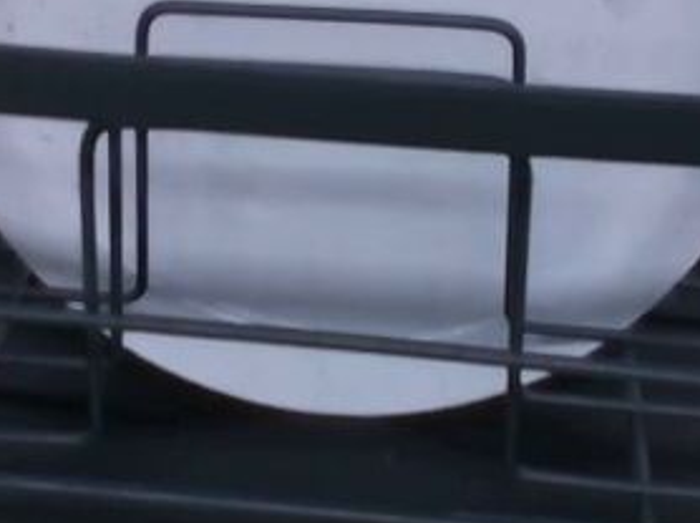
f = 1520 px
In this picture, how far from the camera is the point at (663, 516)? 15.1 inches.
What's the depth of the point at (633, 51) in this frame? 16.0 inches.
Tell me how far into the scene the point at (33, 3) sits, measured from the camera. 15.8 inches.
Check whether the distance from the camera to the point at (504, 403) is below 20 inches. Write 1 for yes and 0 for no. 1
